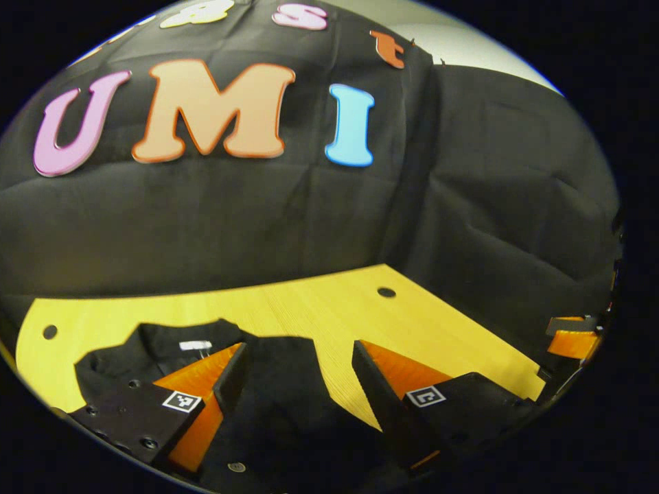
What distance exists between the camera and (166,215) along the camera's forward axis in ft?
1.15

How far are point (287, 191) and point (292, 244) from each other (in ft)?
0.49

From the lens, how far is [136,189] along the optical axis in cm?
29.1

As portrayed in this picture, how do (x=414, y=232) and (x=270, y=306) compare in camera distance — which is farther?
(x=414, y=232)

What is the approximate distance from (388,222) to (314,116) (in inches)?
16.96

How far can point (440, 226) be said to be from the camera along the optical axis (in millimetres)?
609

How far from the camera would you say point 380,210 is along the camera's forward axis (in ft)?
2.12

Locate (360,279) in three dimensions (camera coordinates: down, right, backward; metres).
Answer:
(0.105, 0.089, -0.610)

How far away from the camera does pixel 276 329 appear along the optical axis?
36.0 cm

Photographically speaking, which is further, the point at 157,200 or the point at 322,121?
the point at 322,121

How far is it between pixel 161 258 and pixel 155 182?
191 mm

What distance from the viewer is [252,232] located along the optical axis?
47.1cm

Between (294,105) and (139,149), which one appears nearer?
(139,149)

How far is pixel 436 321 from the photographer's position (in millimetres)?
447

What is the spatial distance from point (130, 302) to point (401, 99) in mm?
991

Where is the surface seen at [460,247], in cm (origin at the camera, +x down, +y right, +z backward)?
(0.0, 38.5, -55.4)

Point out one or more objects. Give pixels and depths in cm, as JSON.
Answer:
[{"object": "black garment", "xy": [277, 384], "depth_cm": 23.7}, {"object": "yellow wooden table", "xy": [305, 309], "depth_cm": 43.9}]

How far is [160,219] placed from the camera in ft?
1.13
